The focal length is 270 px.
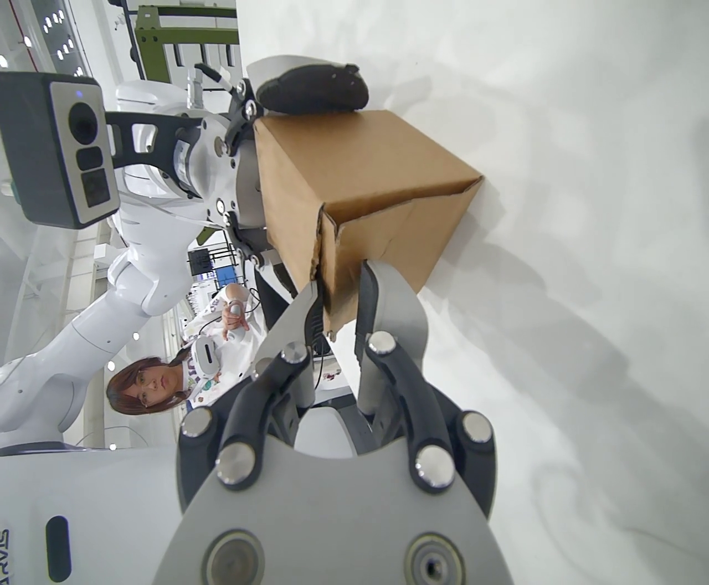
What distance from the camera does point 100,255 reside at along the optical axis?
4250 mm

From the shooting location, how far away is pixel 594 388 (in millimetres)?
98

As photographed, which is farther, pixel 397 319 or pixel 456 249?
pixel 456 249

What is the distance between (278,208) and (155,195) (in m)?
0.19

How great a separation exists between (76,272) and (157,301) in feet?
18.82

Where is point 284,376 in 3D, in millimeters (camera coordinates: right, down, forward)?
(-19, 29, 77)

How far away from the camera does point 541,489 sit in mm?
133

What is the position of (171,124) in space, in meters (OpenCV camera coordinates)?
(-0.125, -0.109, 0.179)

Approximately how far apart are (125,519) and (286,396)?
17.38 inches

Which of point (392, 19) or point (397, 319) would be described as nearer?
point (397, 319)

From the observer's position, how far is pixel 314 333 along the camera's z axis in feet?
0.37

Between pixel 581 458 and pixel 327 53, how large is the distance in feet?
0.99

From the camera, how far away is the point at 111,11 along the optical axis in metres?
3.49

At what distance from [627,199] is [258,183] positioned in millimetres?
176

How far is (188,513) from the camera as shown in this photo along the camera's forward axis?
0.05 meters

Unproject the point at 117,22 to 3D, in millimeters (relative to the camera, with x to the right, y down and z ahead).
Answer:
(-3623, -4006, 3602)

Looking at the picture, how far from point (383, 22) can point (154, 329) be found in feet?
20.29

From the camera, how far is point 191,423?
65mm

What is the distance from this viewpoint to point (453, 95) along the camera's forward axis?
0.12 metres

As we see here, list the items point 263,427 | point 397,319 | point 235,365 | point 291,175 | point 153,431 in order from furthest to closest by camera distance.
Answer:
point 153,431
point 235,365
point 291,175
point 397,319
point 263,427

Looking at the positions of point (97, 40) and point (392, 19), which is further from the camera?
point (97, 40)

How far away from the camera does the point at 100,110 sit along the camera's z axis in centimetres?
11.7

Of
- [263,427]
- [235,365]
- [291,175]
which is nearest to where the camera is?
[263,427]
